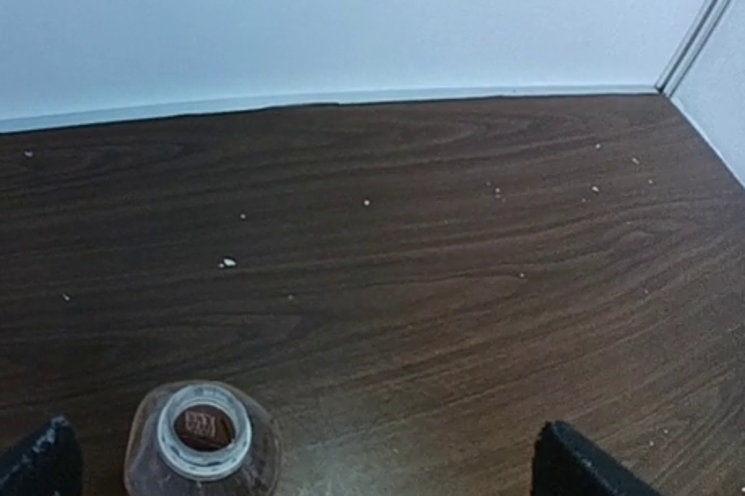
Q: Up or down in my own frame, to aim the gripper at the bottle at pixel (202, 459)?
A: Down.
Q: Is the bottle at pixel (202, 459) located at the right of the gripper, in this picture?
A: No.
